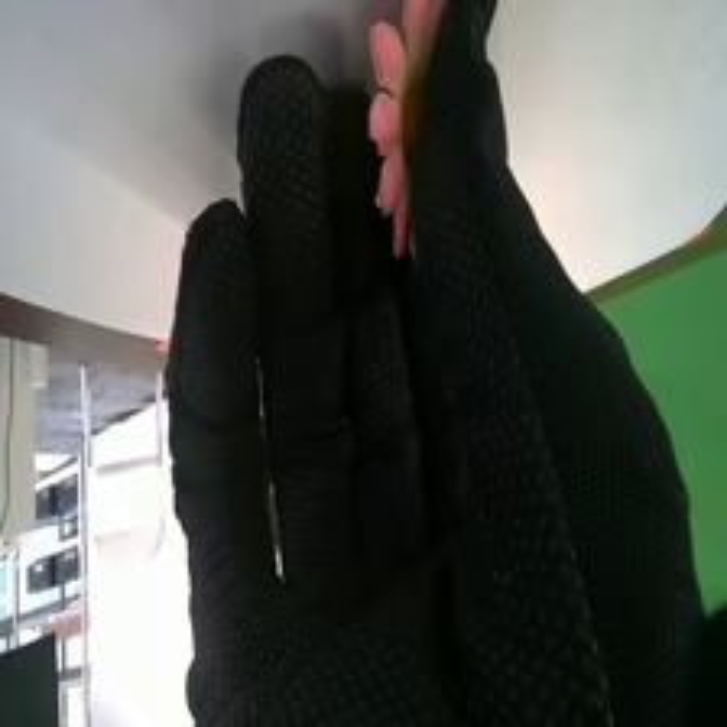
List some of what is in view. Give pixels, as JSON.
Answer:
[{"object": "pink bloom", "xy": [391, 121]}]

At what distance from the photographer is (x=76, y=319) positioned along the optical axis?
0.146 meters

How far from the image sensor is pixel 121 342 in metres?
0.166

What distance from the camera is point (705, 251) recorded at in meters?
0.296

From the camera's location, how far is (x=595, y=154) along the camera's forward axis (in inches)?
6.19

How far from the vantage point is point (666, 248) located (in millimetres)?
269

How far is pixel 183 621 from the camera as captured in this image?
2590mm

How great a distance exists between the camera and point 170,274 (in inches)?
5.71

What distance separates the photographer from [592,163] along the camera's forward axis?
6.36 inches

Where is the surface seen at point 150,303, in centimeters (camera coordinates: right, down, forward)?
(-9.2, -1.4, 15.6)
